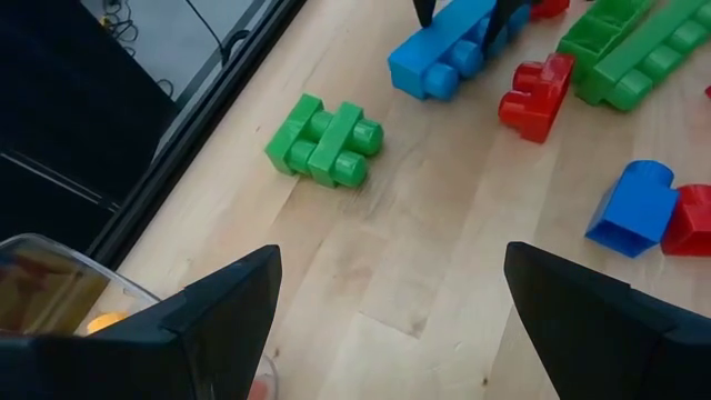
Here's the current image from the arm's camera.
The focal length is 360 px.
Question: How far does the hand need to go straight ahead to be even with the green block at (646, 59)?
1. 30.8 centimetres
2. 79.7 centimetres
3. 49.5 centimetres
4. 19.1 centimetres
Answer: 4.

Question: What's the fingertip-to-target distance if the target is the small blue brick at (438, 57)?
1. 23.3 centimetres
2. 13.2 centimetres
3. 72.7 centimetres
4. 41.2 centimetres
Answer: 1.

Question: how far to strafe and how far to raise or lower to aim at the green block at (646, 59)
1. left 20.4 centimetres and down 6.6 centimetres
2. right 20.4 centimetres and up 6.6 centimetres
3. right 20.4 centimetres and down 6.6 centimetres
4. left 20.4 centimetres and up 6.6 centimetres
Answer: 2.

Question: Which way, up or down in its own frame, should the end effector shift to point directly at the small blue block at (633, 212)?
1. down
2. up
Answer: 1.

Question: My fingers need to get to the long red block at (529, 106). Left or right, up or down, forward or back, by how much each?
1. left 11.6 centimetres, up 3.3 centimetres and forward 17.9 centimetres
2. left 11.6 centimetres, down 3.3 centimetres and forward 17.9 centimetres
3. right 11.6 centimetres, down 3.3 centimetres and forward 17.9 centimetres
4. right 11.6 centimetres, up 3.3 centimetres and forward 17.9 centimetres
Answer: 4.

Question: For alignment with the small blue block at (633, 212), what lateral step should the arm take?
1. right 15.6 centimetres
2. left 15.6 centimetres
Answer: 1.

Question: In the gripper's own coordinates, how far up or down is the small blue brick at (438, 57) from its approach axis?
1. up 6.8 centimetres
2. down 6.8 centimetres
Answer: 1.

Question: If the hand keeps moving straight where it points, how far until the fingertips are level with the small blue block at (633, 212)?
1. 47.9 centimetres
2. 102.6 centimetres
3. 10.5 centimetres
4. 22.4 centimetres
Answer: 3.

